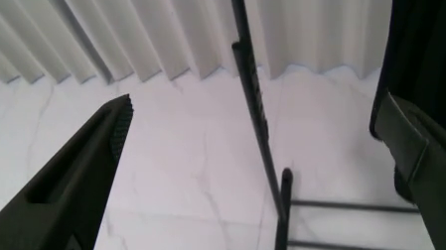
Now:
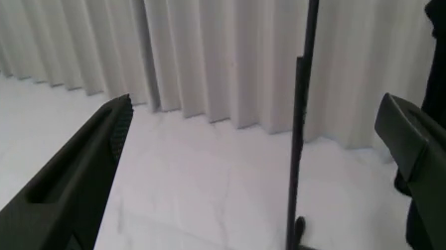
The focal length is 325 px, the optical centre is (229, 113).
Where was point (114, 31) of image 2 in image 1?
[24, 8]
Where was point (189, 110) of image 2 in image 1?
[143, 73]
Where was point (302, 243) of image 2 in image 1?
[293, 197]
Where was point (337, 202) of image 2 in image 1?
[319, 139]
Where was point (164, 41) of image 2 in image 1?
[86, 6]
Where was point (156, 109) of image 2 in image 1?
[109, 81]
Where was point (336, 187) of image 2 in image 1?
[315, 121]
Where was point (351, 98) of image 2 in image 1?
[312, 21]
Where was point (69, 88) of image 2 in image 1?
[6, 81]
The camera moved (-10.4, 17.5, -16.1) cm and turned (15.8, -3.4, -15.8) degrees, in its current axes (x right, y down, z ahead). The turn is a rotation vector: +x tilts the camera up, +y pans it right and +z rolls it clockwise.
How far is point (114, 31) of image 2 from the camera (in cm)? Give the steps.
Match in image 1: (24, 8)
Lens distortion: small
Corrected for the turn = (24, 8) rotated by (-15.8, 3.4, 15.8) degrees = (83, 58)
Disparity in x = 83 - 114 = -31 px
Pixels from centre = 83 - 229 = -146 px
Depth = (focal length × move right - pixels from centre × move ahead) / disparity = (325 × (-10.4) - (-146) × (-16.1)) / (-31) = (-3380 - 2350.6) / (-31) = -5730.6 / (-31) = 184.9 cm
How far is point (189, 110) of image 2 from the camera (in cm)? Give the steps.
Match in image 1: (143, 73)
Lens distortion: small
Corrected for the turn = (143, 73) rotated by (-15.8, 3.4, 15.8) degrees = (165, 143)
Disparity in y = 143 - 110 = 33 px
Pixels from centre = 143 - 113 = 30 px
Depth = (focal length × move down - pixels from centre × move ahead) / disparity = (325 × 17.5 - 30 × (-16.1)) / 33 = (5687.5 - (-483)) / 33 = 6170.5 / 33 = 187.0 cm
